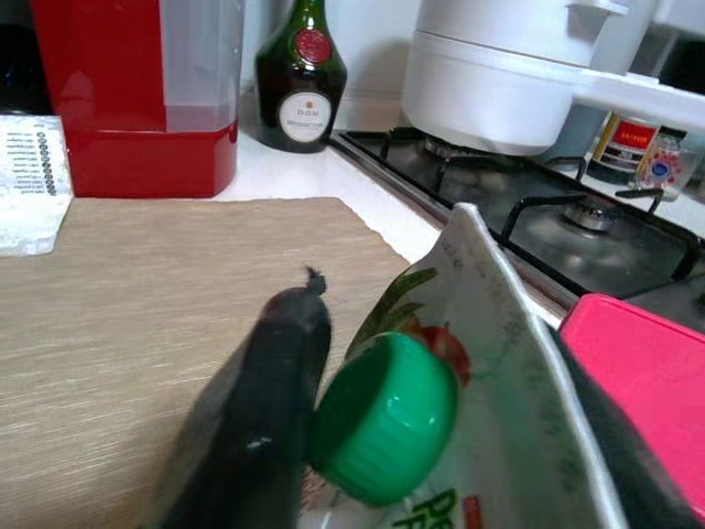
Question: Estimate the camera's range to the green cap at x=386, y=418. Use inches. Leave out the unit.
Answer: 2.7

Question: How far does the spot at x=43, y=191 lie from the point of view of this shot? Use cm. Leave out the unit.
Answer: 28.3

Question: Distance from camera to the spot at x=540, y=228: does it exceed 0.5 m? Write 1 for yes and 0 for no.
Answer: 0

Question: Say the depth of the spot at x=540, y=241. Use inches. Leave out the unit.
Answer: 14.5

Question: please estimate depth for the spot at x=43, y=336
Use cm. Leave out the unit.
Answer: 20.0

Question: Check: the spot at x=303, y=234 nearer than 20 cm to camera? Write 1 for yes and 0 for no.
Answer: 0

